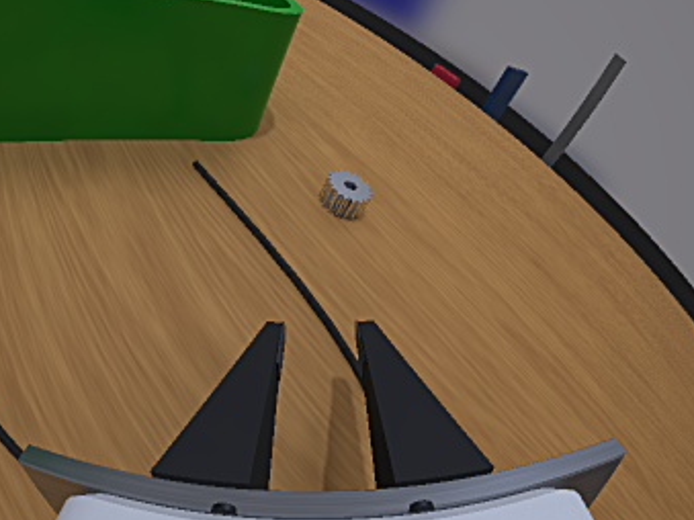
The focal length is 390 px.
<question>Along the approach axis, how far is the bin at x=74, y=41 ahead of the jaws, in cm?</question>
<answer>About 5 cm.</answer>
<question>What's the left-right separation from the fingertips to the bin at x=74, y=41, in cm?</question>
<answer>12 cm left.</answer>
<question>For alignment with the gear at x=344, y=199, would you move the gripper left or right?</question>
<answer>Right.</answer>
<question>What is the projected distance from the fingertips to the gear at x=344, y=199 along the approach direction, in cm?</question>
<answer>About 9 cm.</answer>
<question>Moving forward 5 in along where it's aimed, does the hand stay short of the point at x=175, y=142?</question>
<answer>No.</answer>
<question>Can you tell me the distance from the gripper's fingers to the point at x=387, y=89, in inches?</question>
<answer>About 14 in.</answer>
